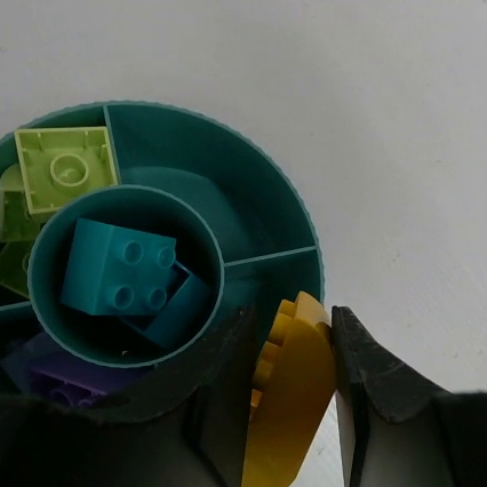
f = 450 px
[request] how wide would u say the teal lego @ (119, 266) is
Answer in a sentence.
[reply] The teal lego @ (119, 266) has a width of 36 millimeters.
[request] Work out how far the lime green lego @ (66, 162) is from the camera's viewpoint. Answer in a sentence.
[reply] The distance between the camera and the lime green lego @ (66, 162) comes out to 171 millimeters.
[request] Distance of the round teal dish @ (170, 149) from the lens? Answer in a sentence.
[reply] Seen from the camera, the round teal dish @ (170, 149) lies at a depth of 224 millimeters.
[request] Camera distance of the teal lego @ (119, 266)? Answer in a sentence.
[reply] The teal lego @ (119, 266) appears at a camera distance of 155 millimeters.
